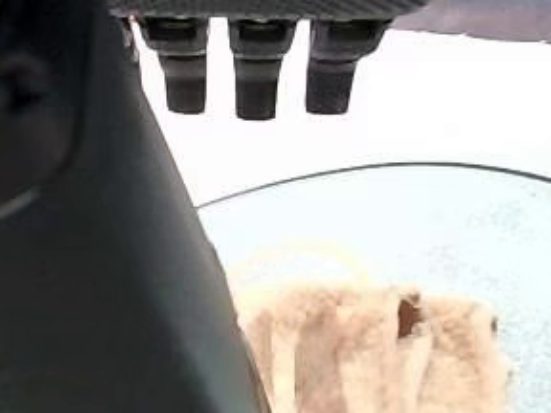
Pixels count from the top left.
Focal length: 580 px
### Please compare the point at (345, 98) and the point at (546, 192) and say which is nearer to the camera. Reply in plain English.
Going with the point at (345, 98).

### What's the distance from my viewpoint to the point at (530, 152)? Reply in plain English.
83 cm from the camera.

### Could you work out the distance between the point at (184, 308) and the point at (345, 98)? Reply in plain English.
Estimated: 8 cm.

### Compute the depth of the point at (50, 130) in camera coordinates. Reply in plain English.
It's roughly 6 cm from the lens.

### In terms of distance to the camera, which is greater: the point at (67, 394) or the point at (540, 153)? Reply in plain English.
That's the point at (540, 153).

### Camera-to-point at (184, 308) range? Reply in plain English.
About 8 cm.

